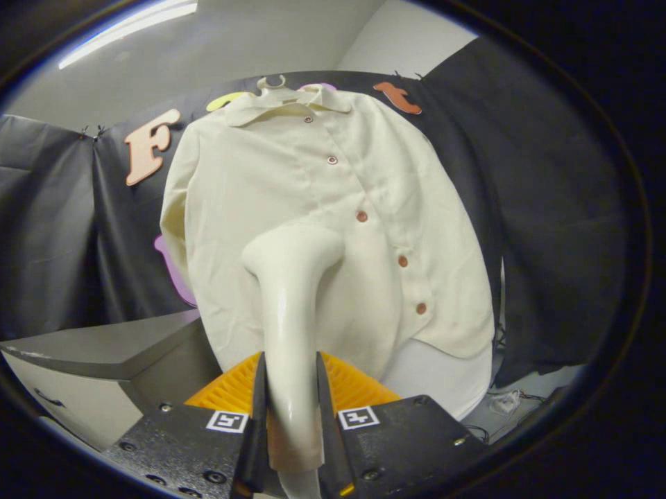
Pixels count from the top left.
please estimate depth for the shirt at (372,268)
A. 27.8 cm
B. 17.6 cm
A. 27.8 cm
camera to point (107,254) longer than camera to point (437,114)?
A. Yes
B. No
B. No
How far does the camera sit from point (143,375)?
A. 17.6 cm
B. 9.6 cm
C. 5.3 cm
B. 9.6 cm
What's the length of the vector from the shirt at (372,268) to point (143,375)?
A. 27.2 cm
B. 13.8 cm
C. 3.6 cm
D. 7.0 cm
A. 27.2 cm
